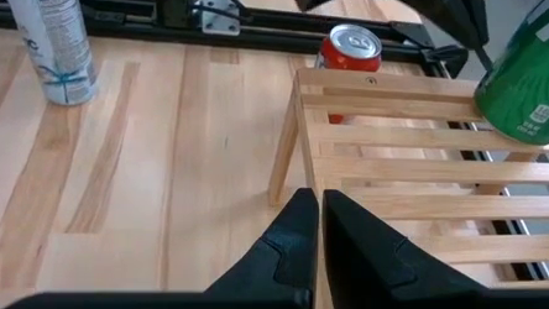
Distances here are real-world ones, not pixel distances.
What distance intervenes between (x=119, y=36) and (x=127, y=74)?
0.236ft

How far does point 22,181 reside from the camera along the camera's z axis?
390 mm

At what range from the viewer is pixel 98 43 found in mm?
525

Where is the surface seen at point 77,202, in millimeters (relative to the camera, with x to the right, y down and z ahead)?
(-185, 44, 385)

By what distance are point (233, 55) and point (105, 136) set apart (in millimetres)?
206

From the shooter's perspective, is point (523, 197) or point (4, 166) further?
point (4, 166)

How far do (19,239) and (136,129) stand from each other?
0.504 ft

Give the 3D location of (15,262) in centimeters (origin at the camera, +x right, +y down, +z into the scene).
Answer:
(-21.6, 9.0, 34.4)

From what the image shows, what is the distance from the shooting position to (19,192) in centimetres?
38.2

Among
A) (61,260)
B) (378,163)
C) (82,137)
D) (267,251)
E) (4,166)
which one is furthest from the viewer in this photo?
(82,137)

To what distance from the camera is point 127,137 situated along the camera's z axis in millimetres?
440

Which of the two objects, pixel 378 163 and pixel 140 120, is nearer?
pixel 378 163

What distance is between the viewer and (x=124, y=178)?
0.408m

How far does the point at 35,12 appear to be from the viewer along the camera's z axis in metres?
0.356

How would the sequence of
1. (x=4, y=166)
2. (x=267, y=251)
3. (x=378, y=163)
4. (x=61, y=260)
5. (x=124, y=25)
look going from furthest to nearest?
(x=124, y=25), (x=4, y=166), (x=61, y=260), (x=378, y=163), (x=267, y=251)

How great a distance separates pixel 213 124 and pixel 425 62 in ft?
1.092

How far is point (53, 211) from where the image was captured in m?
0.375

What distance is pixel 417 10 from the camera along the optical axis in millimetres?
271

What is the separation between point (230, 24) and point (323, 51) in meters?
0.197

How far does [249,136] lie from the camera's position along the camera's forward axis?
0.466 meters

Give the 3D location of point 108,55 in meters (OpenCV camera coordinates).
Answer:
(-0.212, -0.127, 0.514)

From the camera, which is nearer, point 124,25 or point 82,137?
point 82,137
